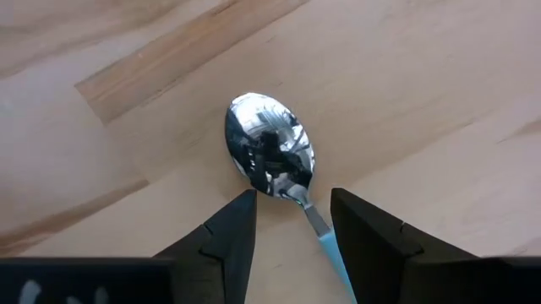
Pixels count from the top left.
(1) So, is the light-blue handle @ (327, 239) more than 50 millimetres away from the straight line the gripper's pointing along?
Solution: No.
(2) As pictured, is the spoon @ (269, 146) to the left or the right of the gripper fingers?
Solution: left
